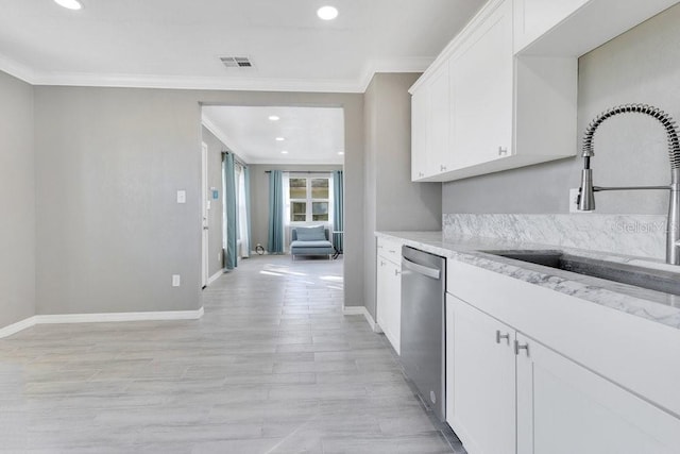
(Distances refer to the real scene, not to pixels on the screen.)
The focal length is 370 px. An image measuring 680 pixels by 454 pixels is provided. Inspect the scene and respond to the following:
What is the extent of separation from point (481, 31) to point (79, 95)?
147 inches

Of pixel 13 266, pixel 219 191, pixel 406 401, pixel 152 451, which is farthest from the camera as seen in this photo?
pixel 219 191

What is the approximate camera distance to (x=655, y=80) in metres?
1.40

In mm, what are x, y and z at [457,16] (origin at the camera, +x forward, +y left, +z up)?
(2555, -820, 1469)

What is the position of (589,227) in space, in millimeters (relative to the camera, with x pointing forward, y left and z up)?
(1691, -1152, 0)

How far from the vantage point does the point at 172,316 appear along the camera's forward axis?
3754 mm

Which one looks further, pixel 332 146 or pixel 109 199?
pixel 332 146

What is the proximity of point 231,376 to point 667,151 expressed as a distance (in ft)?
8.39

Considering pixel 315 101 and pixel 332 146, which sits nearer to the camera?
pixel 315 101

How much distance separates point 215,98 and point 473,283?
3.30 m

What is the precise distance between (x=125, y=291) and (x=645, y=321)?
4.12m

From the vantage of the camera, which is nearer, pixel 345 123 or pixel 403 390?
pixel 403 390

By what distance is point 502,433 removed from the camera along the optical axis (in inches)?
49.3

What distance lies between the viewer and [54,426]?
187cm

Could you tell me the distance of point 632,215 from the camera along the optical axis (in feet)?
4.89

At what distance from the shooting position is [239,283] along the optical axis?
5.65 m

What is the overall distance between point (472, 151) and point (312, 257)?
6866mm

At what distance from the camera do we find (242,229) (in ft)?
28.7

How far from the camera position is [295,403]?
209 cm

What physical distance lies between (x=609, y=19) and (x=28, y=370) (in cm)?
384

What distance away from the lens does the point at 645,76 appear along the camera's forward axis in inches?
56.8

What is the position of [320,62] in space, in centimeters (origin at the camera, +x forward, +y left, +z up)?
(331, 18, 149)

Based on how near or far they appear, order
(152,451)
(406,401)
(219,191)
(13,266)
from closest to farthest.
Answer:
(152,451) < (406,401) < (13,266) < (219,191)
